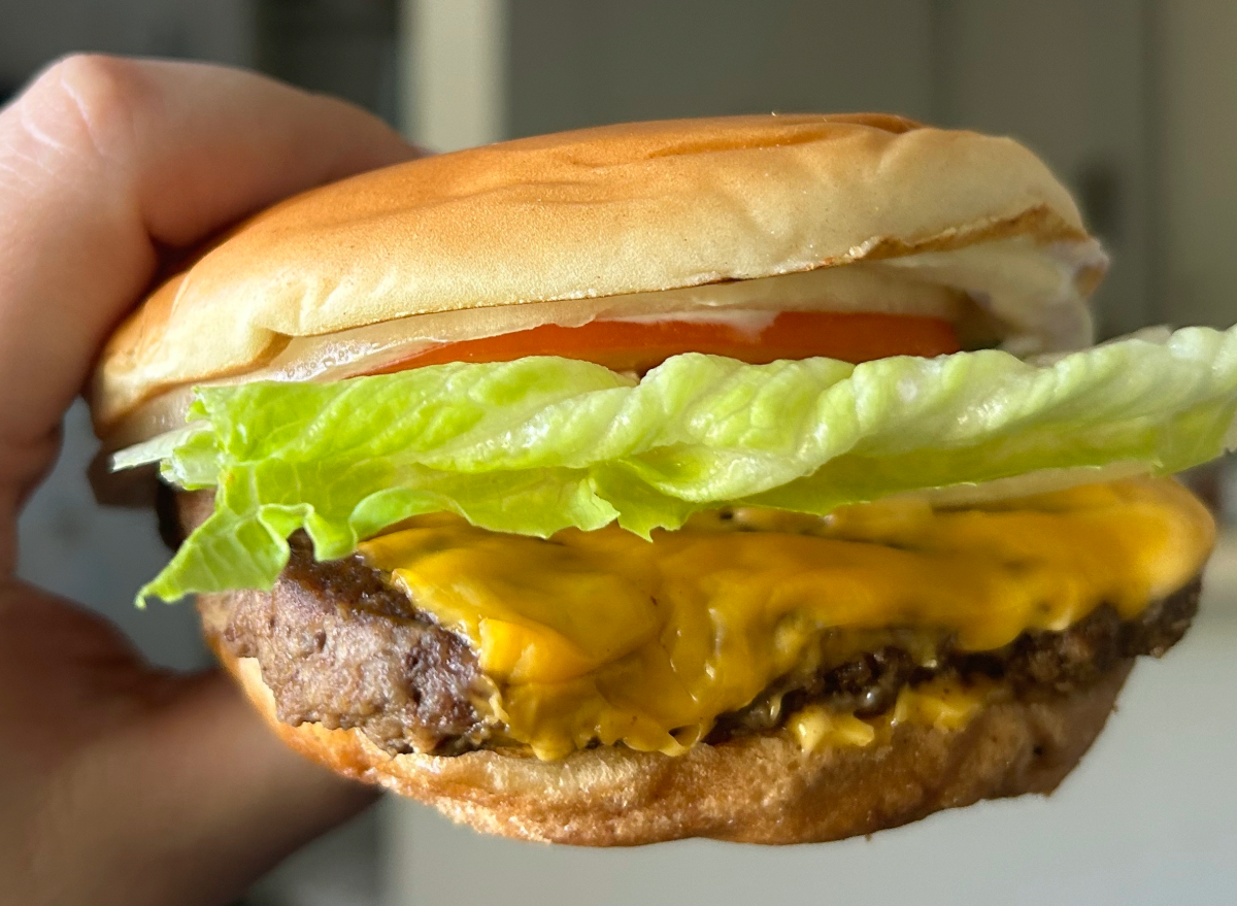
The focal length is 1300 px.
Lengthwise, the beef patty comes in at around 9.4 centimeters.
The real-world distance between the sesame-free bun located at (589, 233) and the tomato slice located at (709, 337) is approximately 1.8 centimeters.
The span of the sesame-free bun located at (589, 233) along its longest direction is 9.0 centimeters.
